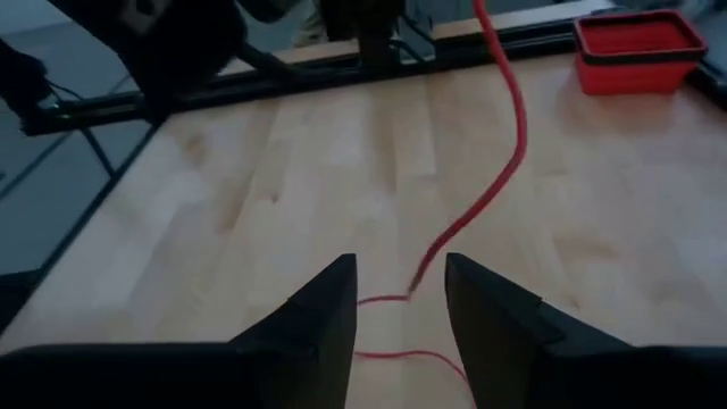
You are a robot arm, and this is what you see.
Q1. Is the small red bin at x=627, y=61 sitting left or right of the fingertips? Tell me briefly.
A1. Looks like right.

Q2. How far ahead along the tool axis is the small red bin at x=627, y=61 from the TCP? Tell me briefly.
A2. 12.8in ahead.

Q3. In the gripper's frame of reference, is the small red bin at x=627, y=61 up or down from the jaws' axis, and how much? Answer in a sentence.
A3. That's 2.5in up, gripper frame.

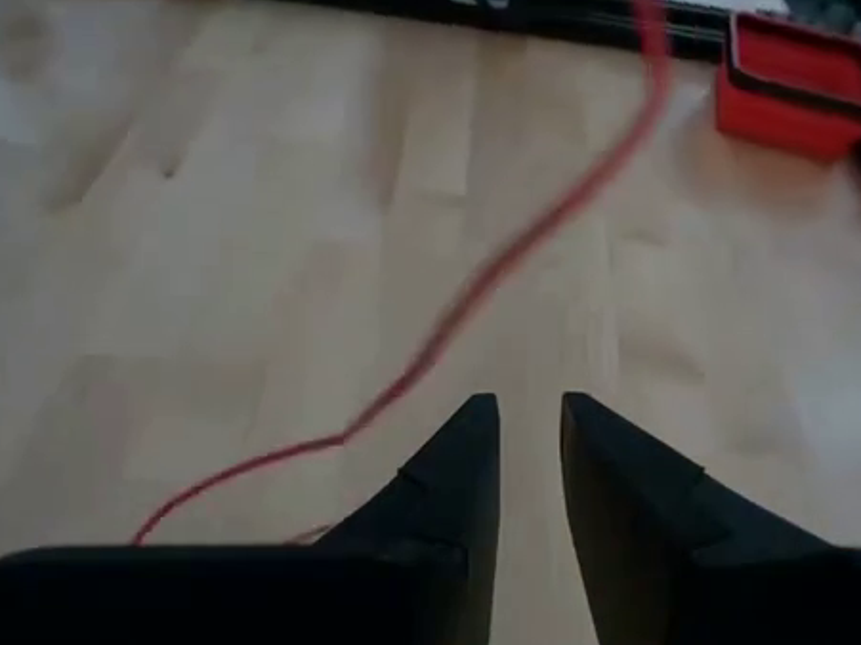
Q4. Is the small red bin at x=802, y=98 sitting left or right of the fingertips? Tell me briefly.
A4. Looks like right.

Q5. How far ahead along the tool axis is the small red bin at x=802, y=98 from the TCP? Tell me briefly.
A5. 13.9in ahead.

Q6. In the gripper's frame of reference, is the small red bin at x=802, y=98 up or down from the jaws' axis, and how much? Answer in a sentence.
A6. That's 1.8in up, gripper frame.

